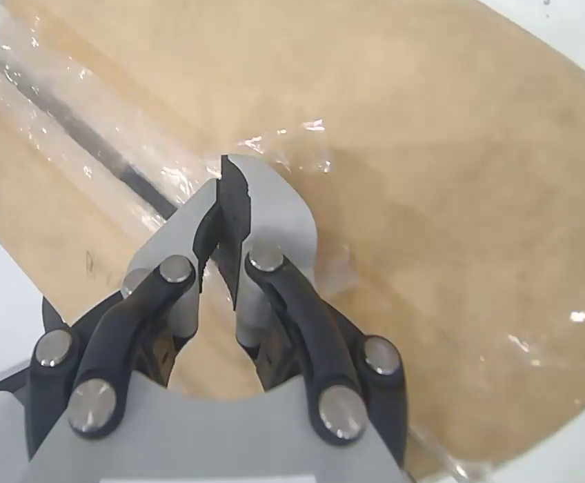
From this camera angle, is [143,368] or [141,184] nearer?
[143,368]

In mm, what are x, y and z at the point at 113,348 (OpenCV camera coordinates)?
(-36, 22, 64)

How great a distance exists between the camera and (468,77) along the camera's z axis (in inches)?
3.78

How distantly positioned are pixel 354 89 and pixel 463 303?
7.5 centimetres

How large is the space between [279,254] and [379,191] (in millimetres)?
44

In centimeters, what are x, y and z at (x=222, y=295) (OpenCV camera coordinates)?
(-3.2, 2.4, 14.8)

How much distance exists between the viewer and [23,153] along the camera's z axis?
0.496ft

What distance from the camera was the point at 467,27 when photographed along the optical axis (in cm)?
9.2

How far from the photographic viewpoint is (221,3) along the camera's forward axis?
10.3 cm

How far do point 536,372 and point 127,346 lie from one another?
0.120m

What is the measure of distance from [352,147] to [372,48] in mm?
31

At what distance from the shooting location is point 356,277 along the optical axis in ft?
0.404

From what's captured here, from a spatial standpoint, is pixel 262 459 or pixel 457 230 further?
pixel 457 230

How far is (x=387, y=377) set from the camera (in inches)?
3.00

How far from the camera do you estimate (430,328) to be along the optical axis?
0.122 metres

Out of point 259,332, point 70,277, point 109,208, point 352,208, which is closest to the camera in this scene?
point 259,332

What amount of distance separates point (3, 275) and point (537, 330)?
1919mm

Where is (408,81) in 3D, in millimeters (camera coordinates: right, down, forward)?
(35, -47, 100)

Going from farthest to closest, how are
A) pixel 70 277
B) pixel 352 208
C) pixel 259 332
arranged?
pixel 70 277 → pixel 352 208 → pixel 259 332

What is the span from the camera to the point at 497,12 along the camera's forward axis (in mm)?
89

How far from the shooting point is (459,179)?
4.15 inches

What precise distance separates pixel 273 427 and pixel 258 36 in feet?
0.362
